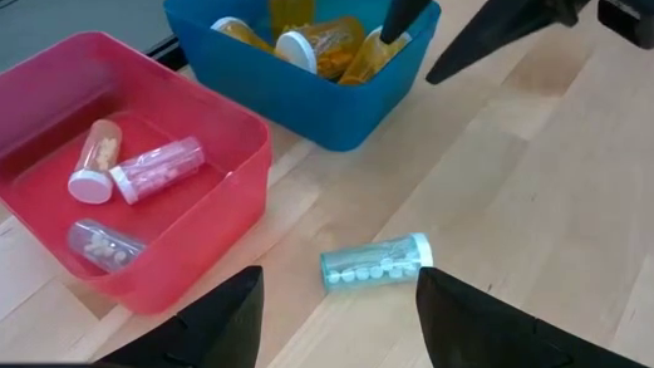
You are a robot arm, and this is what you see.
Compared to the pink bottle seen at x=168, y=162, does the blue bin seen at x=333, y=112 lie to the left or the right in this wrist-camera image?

right

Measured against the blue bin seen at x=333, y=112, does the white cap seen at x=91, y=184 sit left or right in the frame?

left

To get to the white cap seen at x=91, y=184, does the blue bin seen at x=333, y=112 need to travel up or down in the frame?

down

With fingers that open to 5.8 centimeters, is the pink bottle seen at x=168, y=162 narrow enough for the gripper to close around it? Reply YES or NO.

YES

